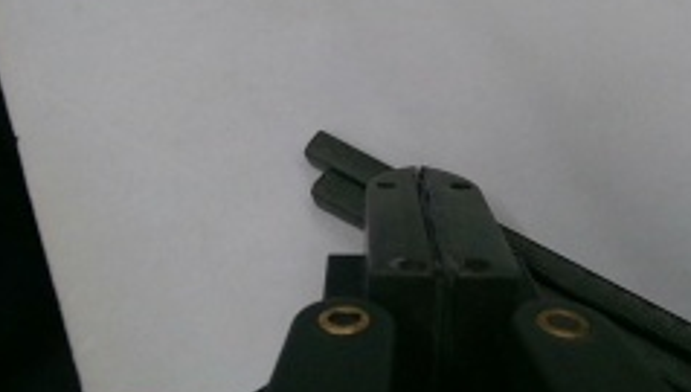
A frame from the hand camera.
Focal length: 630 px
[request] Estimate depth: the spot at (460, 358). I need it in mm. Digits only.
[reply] 73
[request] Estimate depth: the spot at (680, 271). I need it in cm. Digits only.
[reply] 10.7
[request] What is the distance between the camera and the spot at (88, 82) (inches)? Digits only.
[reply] 5.6
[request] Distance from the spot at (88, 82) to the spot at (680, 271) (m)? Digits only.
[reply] 0.127
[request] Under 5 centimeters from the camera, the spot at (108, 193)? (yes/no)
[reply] No
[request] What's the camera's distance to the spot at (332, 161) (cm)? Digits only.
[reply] 12.3
